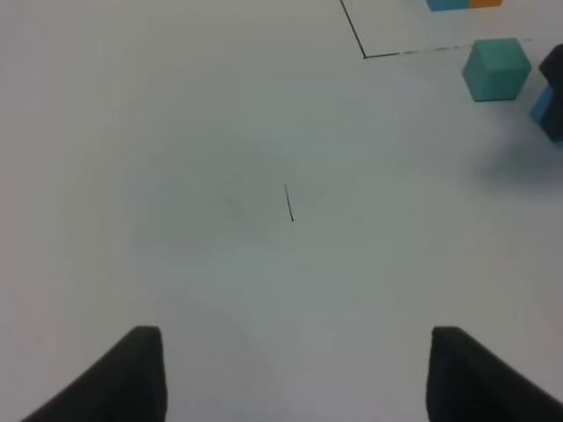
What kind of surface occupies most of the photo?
A plain, pale grey-white surface
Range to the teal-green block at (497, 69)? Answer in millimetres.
436 mm
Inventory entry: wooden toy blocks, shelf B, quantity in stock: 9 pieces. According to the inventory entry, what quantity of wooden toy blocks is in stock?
9 pieces
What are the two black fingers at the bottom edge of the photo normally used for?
Gripping and holding objects
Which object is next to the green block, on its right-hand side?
A partly hidden blue object is next to the green block, on its right.
